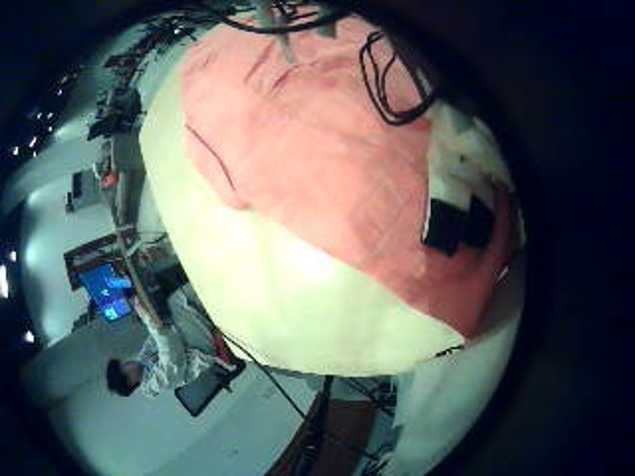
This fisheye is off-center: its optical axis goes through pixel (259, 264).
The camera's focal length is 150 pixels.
How far into the scene is the surface at (217, 246), counting from the camera? -> 239 millimetres
How far into the scene is the surface at (131, 300), counting from the camera? -> 1478 millimetres
How far into the scene is the surface at (245, 393), counting from the camera? -> 1424 millimetres
How far into the scene is the surface at (205, 294), counting from the camera? -> 329 millimetres
How far into the scene is the surface at (292, 298), counting from the camera? -> 190 millimetres
How far into the scene is the surface at (251, 284), counting from the camera? -> 226 millimetres
